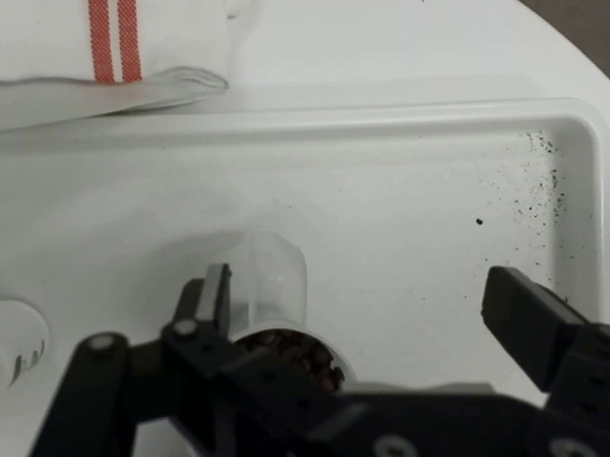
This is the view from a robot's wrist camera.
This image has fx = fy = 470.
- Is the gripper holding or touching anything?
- The gripper is right over a container of dark pieces, but it isn't clear whether it is touching it.
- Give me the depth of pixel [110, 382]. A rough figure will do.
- Approx. 9 cm
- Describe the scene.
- A black gripper is above a white tray on a white surface, near a container of dark reddish-brown pieces with a clear plastic part beside it. Dark specks are scattered at one end of the tray, and a white round object with dark markings sits at the other side. A white cloth with red stripes lies beyond the tray.
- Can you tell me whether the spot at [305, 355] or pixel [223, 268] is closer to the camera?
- Pixel [223, 268]
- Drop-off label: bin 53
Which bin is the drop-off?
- Bin 53
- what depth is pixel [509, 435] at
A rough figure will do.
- Approx. 9 cm
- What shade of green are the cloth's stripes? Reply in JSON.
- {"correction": "The stripes are not green", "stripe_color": "red"}
